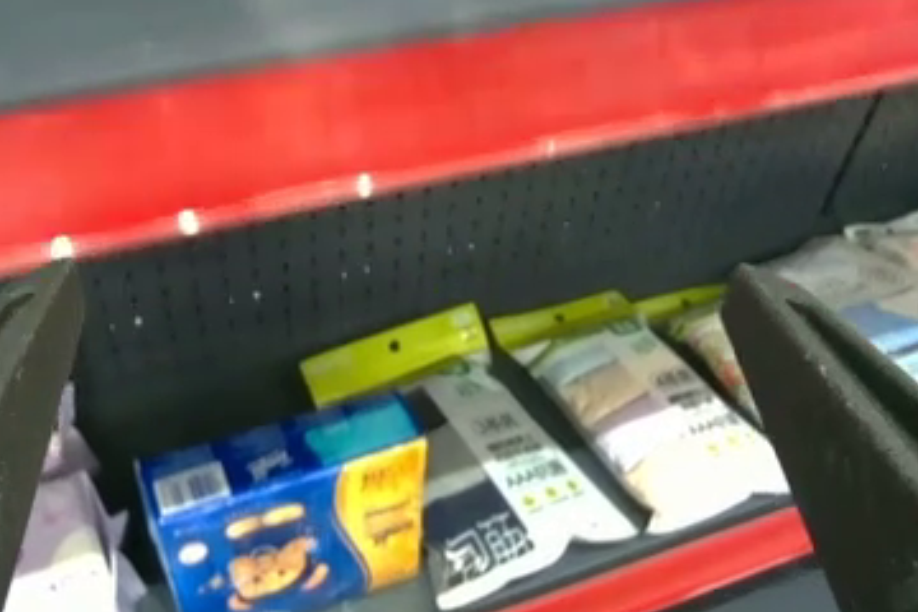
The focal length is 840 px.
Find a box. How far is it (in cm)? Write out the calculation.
Position in the image: (281, 503)
Edge pixels: (162, 555), (421, 485)
Apparent size = sqrt((421 - 162)**2 + (555 - 485)**2) = 268 px
Actual size ~ 15.6 cm
Distance from the camera = focal length * actual size / apparent size = 840 * 15.6 / 268 = 48.9 cm
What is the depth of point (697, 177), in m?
0.743
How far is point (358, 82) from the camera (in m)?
0.248
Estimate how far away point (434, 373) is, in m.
0.676
